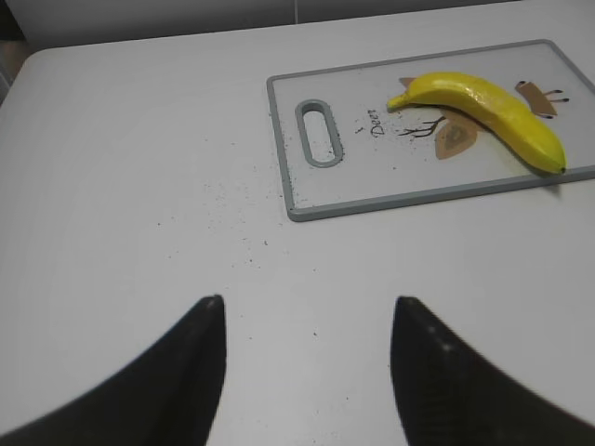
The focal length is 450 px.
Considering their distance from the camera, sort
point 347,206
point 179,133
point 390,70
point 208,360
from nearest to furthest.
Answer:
point 208,360
point 347,206
point 179,133
point 390,70

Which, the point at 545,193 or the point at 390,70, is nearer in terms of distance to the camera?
the point at 545,193

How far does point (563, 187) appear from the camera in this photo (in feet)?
1.438

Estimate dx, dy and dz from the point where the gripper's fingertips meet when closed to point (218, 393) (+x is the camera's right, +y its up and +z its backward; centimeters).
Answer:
(-2.2, -1.2, 0.9)

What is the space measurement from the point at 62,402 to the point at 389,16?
1.967 feet

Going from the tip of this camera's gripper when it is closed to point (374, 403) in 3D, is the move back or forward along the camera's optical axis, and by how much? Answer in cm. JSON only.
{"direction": "forward", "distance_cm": 20.3}

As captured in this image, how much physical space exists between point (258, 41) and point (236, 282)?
1.238ft

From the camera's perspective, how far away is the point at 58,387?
342 millimetres

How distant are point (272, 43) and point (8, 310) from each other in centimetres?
44.2

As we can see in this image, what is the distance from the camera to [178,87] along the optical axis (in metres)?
0.570

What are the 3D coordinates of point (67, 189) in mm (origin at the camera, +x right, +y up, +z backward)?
(-238, 20, -470)

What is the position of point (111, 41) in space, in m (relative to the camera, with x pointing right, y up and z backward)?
(-0.280, 0.249, -0.682)

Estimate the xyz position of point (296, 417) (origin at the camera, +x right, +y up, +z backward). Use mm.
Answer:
(-3, -146, -320)

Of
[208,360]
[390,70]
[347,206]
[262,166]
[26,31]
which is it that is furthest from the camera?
[26,31]

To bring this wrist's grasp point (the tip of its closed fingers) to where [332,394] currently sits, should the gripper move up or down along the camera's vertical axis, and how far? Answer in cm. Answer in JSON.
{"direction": "down", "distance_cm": 10.0}

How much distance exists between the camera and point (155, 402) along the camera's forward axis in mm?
72

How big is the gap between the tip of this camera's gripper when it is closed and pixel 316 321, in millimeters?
251

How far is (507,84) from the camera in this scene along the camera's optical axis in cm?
53.1

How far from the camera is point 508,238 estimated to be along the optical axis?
404mm

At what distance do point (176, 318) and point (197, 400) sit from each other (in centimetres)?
29.4

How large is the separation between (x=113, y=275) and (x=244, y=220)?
123mm

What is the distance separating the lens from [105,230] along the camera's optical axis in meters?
0.433

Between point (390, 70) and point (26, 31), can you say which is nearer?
point (390, 70)

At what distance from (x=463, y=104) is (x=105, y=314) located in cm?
40.4

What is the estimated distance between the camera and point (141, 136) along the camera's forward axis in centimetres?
51.6

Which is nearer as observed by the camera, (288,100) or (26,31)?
(288,100)

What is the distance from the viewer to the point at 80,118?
542mm
